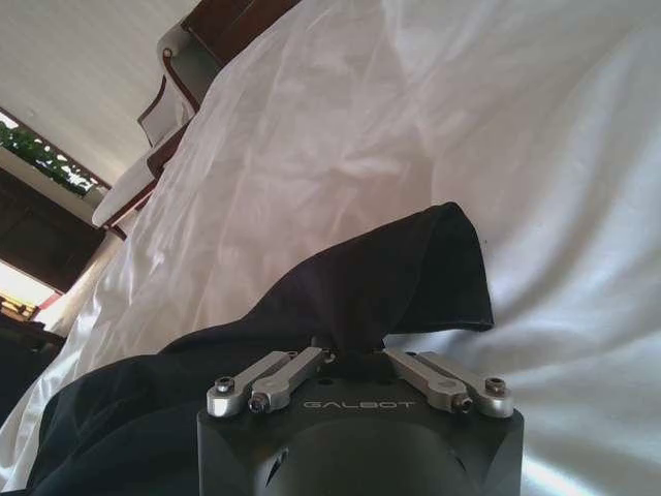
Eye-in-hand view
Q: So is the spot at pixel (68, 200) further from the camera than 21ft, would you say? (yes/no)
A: No
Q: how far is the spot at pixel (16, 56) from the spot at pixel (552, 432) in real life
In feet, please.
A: ~15.2ft
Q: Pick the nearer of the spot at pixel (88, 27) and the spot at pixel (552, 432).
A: The spot at pixel (552, 432)
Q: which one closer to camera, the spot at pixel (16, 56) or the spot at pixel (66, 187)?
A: The spot at pixel (16, 56)
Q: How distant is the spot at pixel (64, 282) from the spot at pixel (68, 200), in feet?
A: ~3.5ft
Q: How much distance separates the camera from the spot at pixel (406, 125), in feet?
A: ~1.3ft
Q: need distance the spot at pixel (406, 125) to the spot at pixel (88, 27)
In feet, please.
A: ~12.8ft
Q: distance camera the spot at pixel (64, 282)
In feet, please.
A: ~14.4ft
